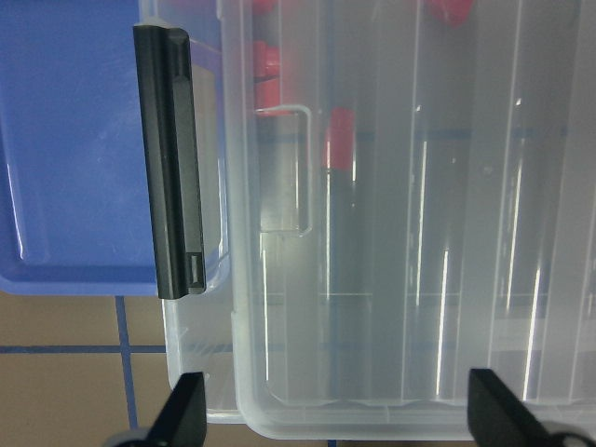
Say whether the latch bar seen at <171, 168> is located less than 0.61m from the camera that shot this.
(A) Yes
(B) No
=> A
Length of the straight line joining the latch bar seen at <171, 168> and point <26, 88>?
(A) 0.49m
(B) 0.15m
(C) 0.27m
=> C
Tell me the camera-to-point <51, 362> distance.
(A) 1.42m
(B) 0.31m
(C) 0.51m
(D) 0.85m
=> C
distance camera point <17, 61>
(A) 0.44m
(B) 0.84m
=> A
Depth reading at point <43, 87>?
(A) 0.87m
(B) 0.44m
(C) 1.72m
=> B
